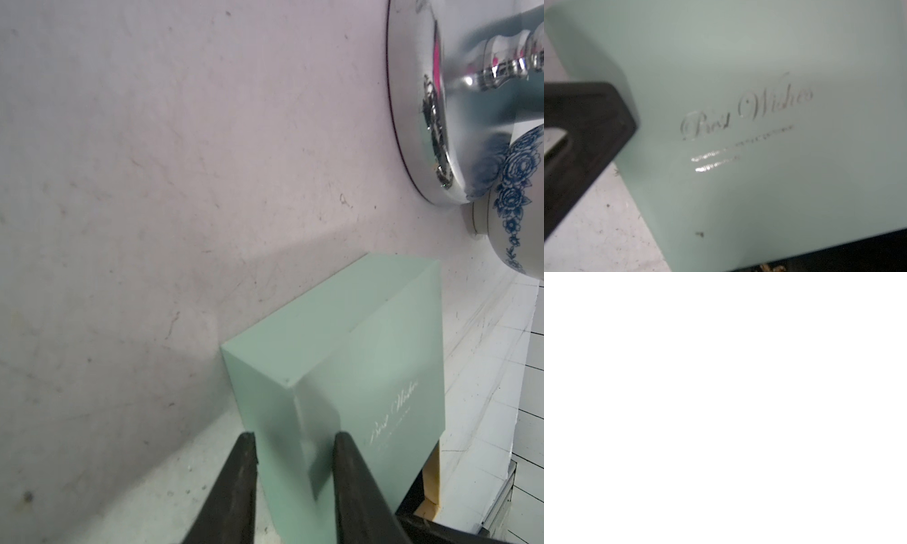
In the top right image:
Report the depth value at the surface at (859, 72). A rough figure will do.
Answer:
~6 cm
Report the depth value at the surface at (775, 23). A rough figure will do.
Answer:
~6 cm
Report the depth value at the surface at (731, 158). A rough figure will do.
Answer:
~7 cm
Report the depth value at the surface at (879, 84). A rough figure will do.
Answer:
~6 cm
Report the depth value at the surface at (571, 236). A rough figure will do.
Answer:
~15 cm
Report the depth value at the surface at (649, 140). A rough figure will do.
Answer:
~8 cm
